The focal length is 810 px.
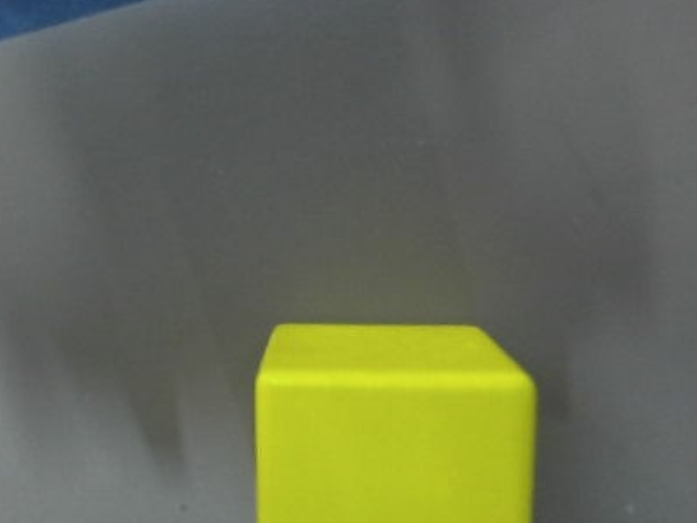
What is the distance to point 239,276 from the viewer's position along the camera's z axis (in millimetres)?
181

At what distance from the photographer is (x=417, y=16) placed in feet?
0.584

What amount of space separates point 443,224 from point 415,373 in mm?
52

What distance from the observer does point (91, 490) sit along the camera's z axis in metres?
0.184

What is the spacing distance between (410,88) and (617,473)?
101 millimetres

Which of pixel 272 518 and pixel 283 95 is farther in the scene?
pixel 283 95

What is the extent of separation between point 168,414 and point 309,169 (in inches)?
2.53

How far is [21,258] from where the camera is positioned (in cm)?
17.9

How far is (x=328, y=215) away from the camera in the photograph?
0.594ft

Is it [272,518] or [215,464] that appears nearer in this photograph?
[272,518]

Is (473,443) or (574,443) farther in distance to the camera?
(574,443)

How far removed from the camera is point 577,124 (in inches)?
7.12

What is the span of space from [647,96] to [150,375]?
12.7 centimetres

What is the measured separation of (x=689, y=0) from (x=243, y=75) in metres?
0.097

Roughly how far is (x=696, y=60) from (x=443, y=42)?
0.055 m

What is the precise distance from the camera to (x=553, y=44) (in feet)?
0.588

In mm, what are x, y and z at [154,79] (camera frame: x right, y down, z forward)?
(-42, -39, 177)

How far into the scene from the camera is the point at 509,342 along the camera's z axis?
18.5 cm

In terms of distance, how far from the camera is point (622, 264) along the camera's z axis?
0.184 metres

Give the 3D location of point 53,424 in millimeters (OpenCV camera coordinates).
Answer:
(-68, 37, 182)

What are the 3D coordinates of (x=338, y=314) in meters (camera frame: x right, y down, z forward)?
(-0.002, 0.012, 0.183)
